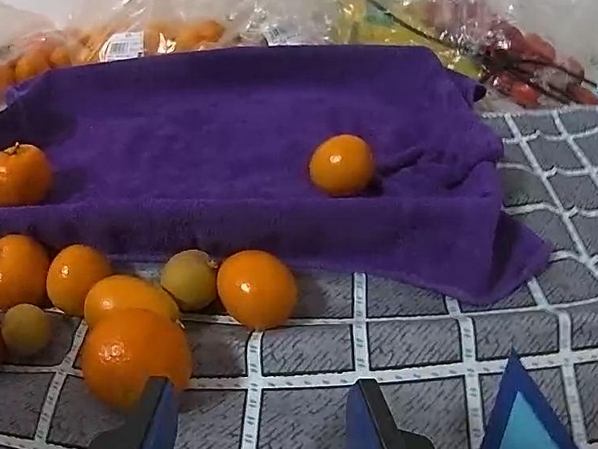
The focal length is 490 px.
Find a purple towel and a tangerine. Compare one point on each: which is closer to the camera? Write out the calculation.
Purple towel: pixel (173, 153), depth ≈ 31.8 cm
Tangerine: pixel (253, 282), depth ≈ 20.0 cm
Comparison: 20.0 < 31.8
Closer to the camera: tangerine
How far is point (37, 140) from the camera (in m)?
0.345
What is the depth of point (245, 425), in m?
0.178
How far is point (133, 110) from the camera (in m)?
0.375
